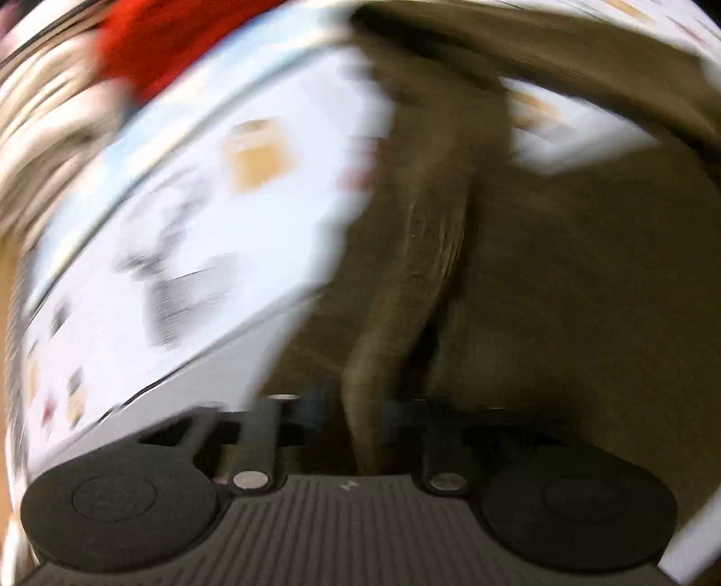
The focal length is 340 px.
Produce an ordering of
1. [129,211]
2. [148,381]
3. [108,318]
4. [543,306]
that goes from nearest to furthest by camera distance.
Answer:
[543,306], [148,381], [108,318], [129,211]

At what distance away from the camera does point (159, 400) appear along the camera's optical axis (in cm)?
24.7

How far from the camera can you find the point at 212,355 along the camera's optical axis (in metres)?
0.238

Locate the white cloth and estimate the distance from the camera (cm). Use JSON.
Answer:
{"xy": [189, 216], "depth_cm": 30.7}

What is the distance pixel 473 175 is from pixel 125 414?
0.358 meters

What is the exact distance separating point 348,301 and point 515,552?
16.1cm

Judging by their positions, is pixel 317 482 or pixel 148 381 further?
pixel 148 381

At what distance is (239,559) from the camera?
0.039 meters

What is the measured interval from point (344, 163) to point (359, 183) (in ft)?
0.090

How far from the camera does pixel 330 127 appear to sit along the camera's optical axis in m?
0.273

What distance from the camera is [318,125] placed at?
28.0 centimetres

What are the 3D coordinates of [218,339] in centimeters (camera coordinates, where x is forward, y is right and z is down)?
(24.1, -10.2, 2.8)

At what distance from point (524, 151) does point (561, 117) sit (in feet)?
0.215

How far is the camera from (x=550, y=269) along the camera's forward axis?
15.5 cm

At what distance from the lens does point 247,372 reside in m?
0.222

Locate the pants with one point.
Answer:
[418,270]

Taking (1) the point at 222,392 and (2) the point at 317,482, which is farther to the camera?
(1) the point at 222,392

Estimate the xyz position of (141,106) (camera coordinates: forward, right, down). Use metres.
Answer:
(0.526, -0.457, -0.427)

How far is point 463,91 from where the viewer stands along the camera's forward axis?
0.211 meters
